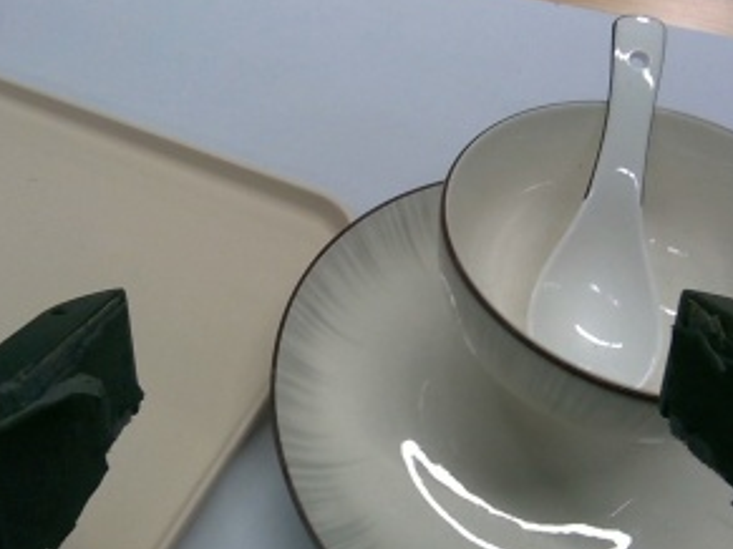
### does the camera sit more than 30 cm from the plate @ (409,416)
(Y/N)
N

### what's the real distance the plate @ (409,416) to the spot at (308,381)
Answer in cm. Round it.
roughly 4 cm

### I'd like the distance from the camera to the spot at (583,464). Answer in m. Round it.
The spot at (583,464) sits about 0.18 m away.

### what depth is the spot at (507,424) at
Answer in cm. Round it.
I'd estimate 19 cm.

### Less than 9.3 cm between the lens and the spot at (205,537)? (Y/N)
N

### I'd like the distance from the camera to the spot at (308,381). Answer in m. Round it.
Somewhere near 0.19 m.

